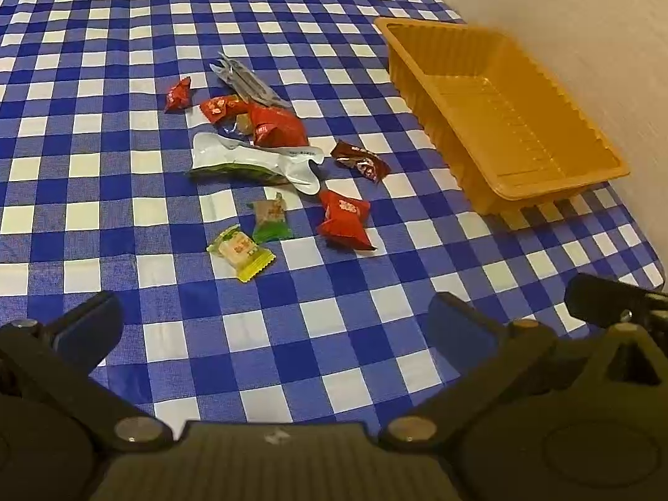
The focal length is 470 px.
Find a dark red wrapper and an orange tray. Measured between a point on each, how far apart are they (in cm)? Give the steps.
Dark red wrapper: at (348, 155), depth: about 42.5 cm
Orange tray: at (505, 126), depth: about 51.7 cm
Offset in the image plane: about 21.7 cm
Depth offset = 51.7 - 42.5 = 9.2 cm
Straight-line distance = sqrt(offset in the image plane^2 + depth offset^2) = sqrt(21.7^2 + 9.2^2) = 23.6 cm
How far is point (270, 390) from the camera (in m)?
0.279
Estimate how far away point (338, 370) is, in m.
0.295
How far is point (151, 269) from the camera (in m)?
0.329
